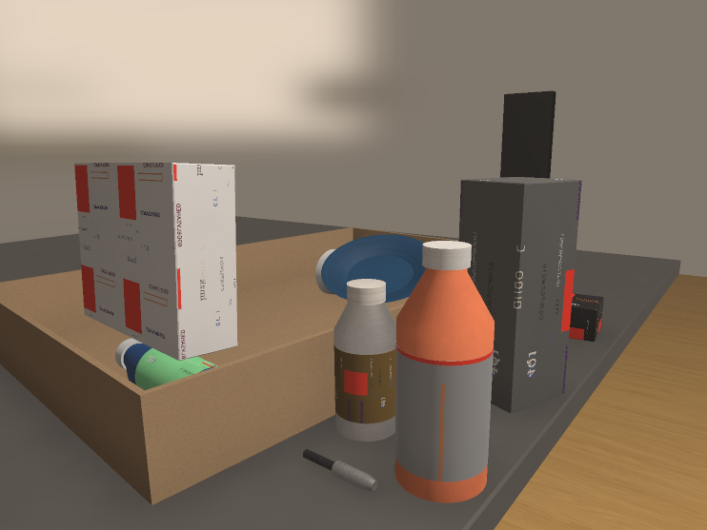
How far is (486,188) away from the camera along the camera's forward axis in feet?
1.450

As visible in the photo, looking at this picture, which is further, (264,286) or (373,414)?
(264,286)

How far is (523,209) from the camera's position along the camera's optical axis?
1.356ft

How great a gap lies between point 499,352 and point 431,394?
14.8cm

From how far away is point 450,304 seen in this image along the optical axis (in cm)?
31.9

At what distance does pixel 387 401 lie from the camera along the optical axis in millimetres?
408

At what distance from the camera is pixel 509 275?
0.432 metres

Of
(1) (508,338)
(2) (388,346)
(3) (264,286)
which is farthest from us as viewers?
(3) (264,286)

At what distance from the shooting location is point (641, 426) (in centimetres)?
198.0

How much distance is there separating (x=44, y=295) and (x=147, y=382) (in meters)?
0.284

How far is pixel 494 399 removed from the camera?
46.3 centimetres

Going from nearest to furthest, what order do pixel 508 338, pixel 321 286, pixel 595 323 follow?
pixel 508 338
pixel 595 323
pixel 321 286

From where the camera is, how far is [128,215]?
470mm

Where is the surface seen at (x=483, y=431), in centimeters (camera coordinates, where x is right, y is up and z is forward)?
(8.2, -10.5, 33.8)

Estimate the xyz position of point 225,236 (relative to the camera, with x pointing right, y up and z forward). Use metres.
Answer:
(-0.107, 0.024, 0.450)

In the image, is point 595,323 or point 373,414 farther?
point 595,323

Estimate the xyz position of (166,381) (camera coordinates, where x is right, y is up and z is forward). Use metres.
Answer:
(-0.149, -0.092, 0.427)

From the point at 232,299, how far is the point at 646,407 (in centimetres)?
216.1

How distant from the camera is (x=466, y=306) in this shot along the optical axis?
12.62 inches

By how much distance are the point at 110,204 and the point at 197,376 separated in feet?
0.746

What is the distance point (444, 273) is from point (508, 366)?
0.531 feet

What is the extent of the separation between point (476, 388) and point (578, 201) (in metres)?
0.211
